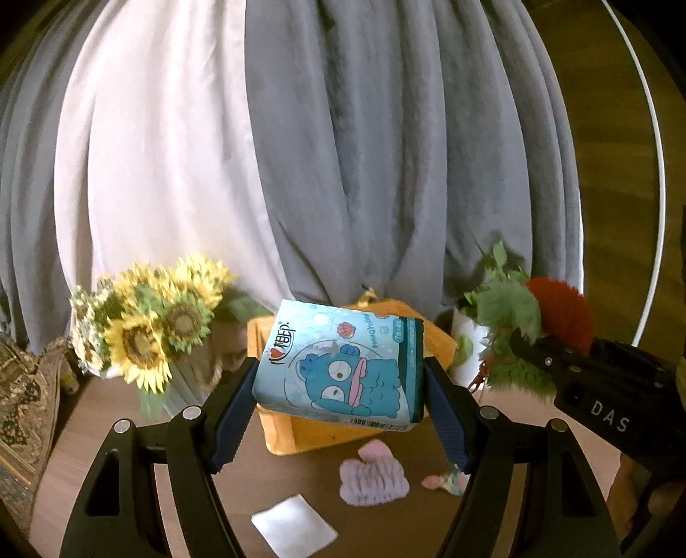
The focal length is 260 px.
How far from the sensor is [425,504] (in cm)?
24.3

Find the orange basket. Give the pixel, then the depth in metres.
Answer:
[432, 339], 0.391 metres

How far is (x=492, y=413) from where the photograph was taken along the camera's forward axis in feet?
0.226

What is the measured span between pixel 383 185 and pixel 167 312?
407 mm

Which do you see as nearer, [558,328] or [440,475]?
[558,328]

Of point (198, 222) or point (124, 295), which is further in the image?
point (198, 222)

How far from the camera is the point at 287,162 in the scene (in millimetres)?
402

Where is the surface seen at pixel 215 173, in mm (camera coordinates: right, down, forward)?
(-197, -189, 357)

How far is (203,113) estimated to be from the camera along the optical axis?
0.311 metres

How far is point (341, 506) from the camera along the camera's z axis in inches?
9.86

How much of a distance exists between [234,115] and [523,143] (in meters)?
0.557

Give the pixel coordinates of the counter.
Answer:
(80,445)

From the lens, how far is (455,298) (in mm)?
601

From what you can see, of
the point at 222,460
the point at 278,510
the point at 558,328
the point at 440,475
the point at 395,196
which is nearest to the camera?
the point at 222,460

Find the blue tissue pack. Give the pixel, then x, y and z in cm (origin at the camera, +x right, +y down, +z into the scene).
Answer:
[339, 367], at (0.0, 3.1, 10.4)

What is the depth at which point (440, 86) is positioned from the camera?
1.086ft

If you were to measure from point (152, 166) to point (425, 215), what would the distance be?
0.486 m

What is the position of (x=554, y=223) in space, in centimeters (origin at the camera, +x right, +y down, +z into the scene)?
(41.5, -13.3, 37.1)

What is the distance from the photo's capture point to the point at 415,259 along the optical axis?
0.461m

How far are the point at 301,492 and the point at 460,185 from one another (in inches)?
23.49

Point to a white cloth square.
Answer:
[294,530]
